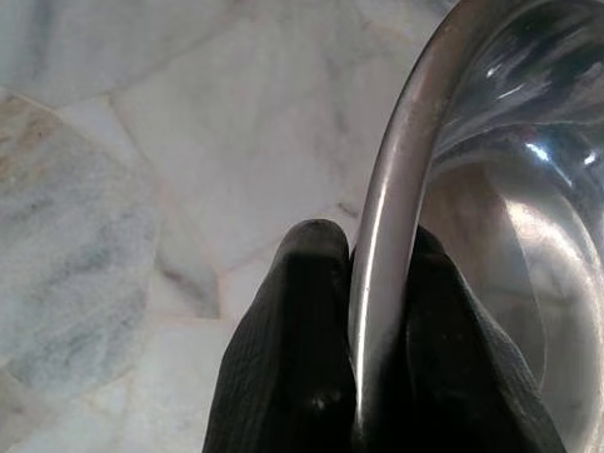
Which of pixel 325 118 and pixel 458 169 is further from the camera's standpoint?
pixel 325 118

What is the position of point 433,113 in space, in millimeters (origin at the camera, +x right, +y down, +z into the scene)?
(19, -16, 72)

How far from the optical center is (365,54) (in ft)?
2.587

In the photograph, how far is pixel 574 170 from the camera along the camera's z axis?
0.499 feet

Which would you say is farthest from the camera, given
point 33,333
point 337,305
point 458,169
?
point 33,333

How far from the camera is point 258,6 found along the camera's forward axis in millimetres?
813

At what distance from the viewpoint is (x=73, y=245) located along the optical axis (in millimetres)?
741

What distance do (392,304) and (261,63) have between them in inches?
30.64

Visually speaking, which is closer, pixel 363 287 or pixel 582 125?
pixel 363 287

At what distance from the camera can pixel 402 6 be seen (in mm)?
803

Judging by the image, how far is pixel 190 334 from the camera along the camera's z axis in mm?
722

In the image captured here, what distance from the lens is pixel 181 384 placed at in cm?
71.4

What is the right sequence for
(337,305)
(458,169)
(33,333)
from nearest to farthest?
(337,305) → (458,169) → (33,333)

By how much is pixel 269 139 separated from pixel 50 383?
0.464m

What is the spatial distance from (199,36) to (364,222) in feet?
2.680

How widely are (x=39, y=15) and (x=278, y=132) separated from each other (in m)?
0.447

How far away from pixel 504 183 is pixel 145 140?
2.288ft

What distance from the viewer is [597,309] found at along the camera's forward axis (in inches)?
6.29

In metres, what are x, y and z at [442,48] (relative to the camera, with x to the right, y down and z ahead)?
(0.022, -0.028, 0.076)

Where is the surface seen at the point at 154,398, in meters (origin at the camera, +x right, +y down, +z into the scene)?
(-0.204, 0.238, 0.713)

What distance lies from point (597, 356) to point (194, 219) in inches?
25.11

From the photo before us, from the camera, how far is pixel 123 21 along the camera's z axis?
2.673 feet

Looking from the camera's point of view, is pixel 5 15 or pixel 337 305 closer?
pixel 337 305
